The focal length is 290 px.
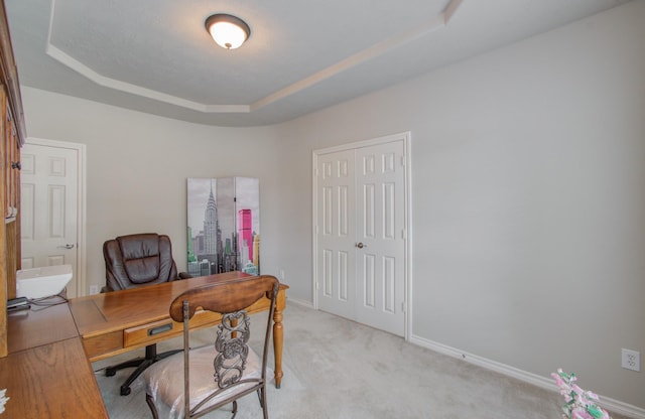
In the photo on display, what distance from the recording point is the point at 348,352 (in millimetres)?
2643

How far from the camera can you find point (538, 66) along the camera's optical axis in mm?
2158

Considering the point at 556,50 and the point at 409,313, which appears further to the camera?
the point at 409,313

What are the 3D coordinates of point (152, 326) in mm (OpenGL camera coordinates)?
(-893, -618, -1505)

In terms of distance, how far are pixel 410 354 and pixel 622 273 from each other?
164 centimetres

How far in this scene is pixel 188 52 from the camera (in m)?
2.49

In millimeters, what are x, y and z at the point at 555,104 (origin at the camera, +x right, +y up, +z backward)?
(1705, 769, -2090)

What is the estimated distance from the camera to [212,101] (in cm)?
358

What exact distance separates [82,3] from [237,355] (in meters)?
2.45

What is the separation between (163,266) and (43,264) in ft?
4.45

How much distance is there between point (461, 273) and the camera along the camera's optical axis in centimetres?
254

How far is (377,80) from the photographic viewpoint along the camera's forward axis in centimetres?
287

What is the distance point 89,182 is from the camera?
3.33m

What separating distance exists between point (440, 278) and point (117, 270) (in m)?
2.97

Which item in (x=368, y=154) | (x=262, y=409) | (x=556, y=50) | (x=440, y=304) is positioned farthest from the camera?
(x=368, y=154)

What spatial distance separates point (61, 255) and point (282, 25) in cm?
336

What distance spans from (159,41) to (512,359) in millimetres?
3797

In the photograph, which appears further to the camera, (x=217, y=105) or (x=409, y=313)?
(x=217, y=105)

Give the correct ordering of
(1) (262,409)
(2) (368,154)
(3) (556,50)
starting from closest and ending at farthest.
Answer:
1. (1) (262,409)
2. (3) (556,50)
3. (2) (368,154)

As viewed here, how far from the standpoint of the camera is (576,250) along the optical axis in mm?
2021

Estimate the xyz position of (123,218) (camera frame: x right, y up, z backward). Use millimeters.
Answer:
(-2486, -107, -3572)

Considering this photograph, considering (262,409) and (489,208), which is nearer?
(262,409)

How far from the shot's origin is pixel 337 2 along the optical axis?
6.26 ft
